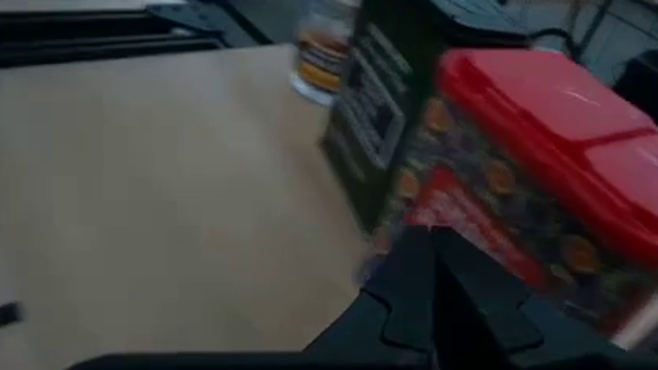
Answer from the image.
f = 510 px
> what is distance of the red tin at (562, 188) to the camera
0.093 meters
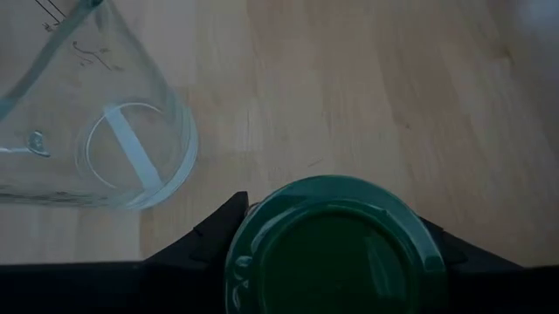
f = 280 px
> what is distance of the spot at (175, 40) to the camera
0.221 meters
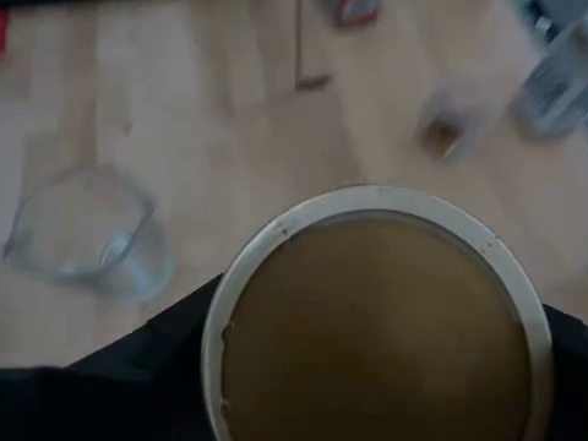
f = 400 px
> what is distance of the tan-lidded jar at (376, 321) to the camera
0.067 meters
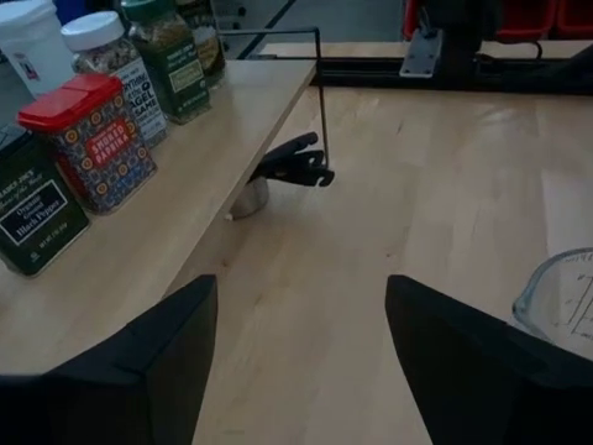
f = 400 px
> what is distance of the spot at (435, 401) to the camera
0.084 meters
